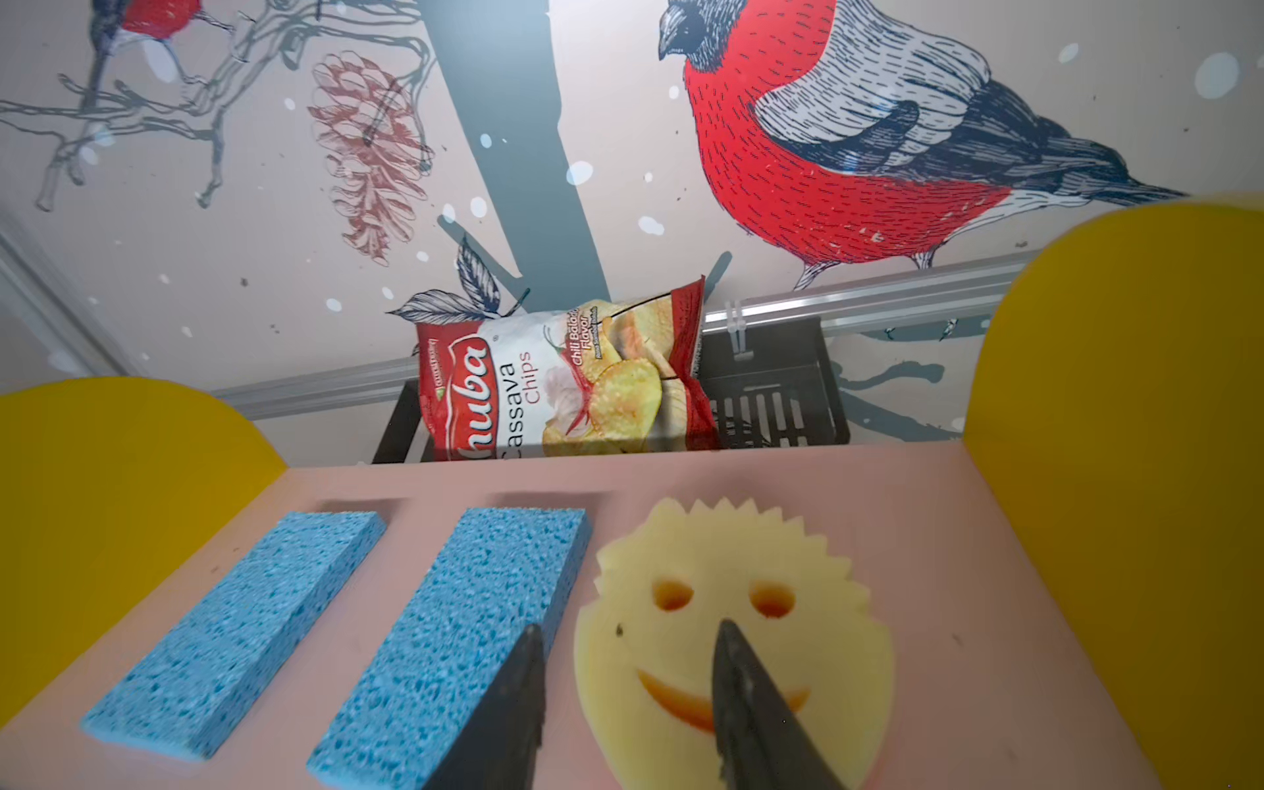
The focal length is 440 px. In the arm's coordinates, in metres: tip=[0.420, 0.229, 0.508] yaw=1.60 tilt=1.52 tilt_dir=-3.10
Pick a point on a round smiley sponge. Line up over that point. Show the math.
Round smiley sponge: at (704, 566)
Where the gripper would land: (665, 764)
Error right in the picture: about 0.020 m
Error up in the picture: about 0.055 m
Picture right, in the arm's axes = (cos(yaw), sin(yaw)) = (cos(1.60), sin(1.60)) = (-0.029, 1.000)
Picture up, in the arm's axes = (-sin(yaw), cos(yaw)) = (-1.000, -0.029)
Move = error right * picture right + error up * picture up = 0.020 * (-0.029, 1.000) + 0.055 * (-1.000, -0.029) = (-0.056, 0.018) m
Goal = tip + move = (0.420, 0.229) + (-0.056, 0.018) = (0.364, 0.247) m
Distance to move = sqrt((-0.056)^2 + 0.018^2) = 0.059 m
Lined up already (within 0.02 m)? 0.059 >= 0.02, so no
